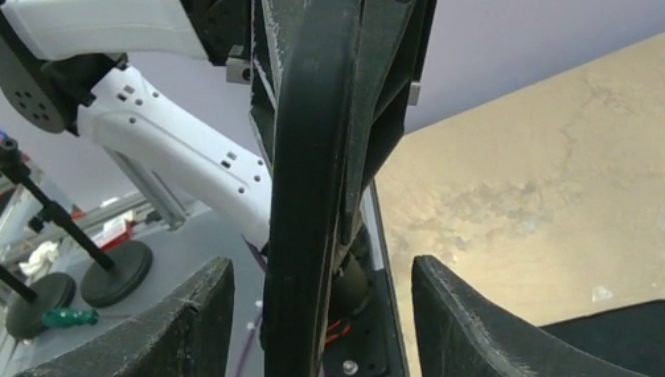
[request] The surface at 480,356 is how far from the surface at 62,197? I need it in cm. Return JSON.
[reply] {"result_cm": 107.6}
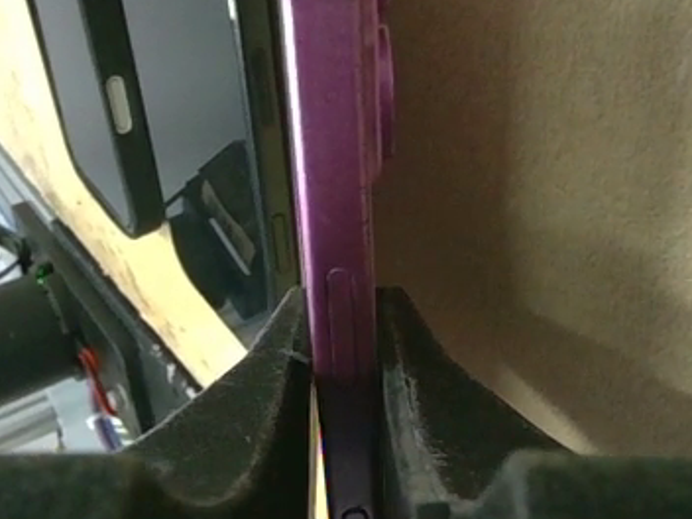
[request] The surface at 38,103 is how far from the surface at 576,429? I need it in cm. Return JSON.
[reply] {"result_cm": 34.8}
